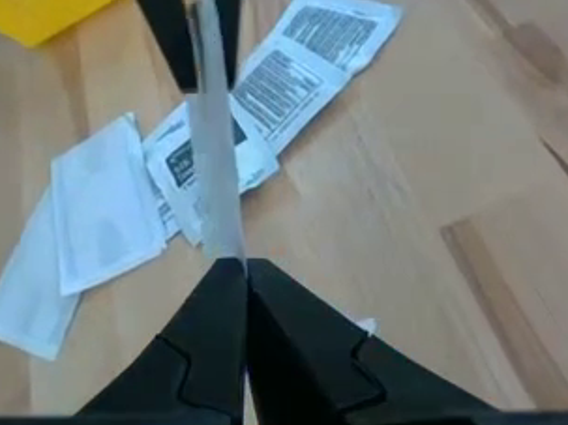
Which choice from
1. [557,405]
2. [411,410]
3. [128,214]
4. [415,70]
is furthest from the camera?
[128,214]

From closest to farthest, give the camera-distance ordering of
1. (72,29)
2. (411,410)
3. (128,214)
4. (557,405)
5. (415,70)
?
1. (411,410)
2. (557,405)
3. (415,70)
4. (128,214)
5. (72,29)

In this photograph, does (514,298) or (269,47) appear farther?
(269,47)

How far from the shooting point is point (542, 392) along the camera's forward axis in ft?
0.607

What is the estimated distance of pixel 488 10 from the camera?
251 mm

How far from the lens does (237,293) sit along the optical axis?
0.296 ft

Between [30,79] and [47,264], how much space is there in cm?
13.9

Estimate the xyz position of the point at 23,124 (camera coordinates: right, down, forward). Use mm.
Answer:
(-151, -51, 337)

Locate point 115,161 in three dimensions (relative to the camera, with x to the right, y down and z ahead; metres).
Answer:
(-0.083, -0.025, 0.291)

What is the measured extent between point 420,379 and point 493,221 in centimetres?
15.4

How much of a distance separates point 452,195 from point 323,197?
0.047 meters

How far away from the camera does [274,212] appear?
245 mm

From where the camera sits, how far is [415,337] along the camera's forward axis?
20.4cm

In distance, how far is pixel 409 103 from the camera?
0.805 feet

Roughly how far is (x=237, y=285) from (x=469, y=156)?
15.4 centimetres

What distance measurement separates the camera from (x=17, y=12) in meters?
0.337

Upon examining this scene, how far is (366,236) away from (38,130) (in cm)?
20.4

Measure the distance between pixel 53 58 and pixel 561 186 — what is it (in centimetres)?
28.5

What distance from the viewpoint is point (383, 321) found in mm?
210

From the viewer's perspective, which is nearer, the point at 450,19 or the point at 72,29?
the point at 450,19

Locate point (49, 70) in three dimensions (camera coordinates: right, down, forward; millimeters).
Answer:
(-141, -86, 351)

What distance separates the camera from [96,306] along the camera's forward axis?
0.257 meters
